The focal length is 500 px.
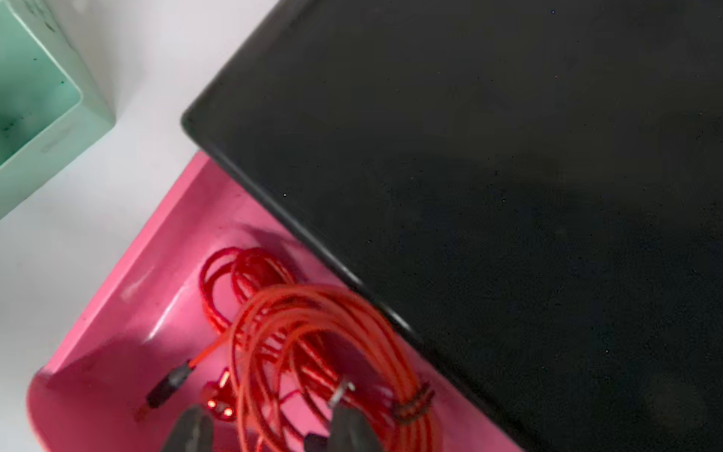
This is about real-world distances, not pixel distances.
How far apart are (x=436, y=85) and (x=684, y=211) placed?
5.7 cm

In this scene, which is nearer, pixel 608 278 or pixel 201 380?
pixel 608 278

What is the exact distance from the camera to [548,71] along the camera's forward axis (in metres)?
0.130

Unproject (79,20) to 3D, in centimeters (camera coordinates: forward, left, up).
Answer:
(35.8, 22.8, 15.4)

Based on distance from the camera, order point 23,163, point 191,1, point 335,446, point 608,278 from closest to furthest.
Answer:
point 335,446, point 608,278, point 23,163, point 191,1

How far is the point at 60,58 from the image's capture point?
0.987 ft

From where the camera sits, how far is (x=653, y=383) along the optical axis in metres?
0.118

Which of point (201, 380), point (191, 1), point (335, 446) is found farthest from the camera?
point (191, 1)

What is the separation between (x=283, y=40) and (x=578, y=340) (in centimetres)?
9.8

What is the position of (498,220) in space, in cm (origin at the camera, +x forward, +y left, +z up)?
(12.5, -3.0, 0.2)

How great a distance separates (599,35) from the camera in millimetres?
131

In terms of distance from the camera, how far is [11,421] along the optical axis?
12.02 inches

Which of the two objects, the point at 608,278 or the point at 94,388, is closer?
the point at 608,278

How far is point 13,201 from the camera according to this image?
0.326 m

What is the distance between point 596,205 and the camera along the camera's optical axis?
0.124 m

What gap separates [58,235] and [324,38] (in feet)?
0.929

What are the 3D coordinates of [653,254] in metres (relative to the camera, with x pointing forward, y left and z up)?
(0.122, -0.059, -0.004)

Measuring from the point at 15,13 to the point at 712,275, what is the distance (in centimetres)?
34.3

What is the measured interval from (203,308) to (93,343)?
0.138ft

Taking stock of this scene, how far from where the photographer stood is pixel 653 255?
0.122 meters

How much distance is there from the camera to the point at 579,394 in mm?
119

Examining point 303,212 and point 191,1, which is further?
point 191,1

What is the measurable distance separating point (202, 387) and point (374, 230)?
91mm
